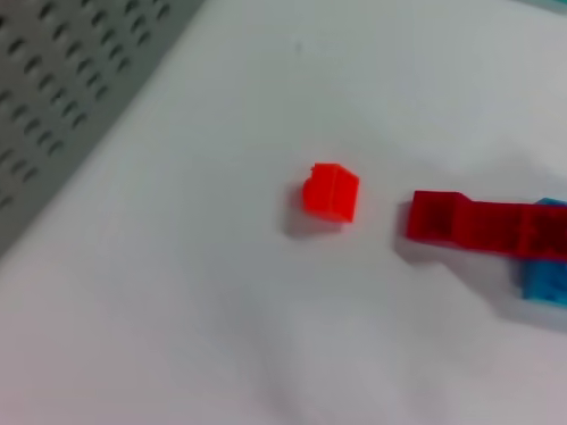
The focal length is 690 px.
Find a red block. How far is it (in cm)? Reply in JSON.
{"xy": [331, 186], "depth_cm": 21.7}
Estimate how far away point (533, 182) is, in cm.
23.1
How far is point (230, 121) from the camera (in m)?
0.239
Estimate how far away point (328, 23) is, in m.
0.247
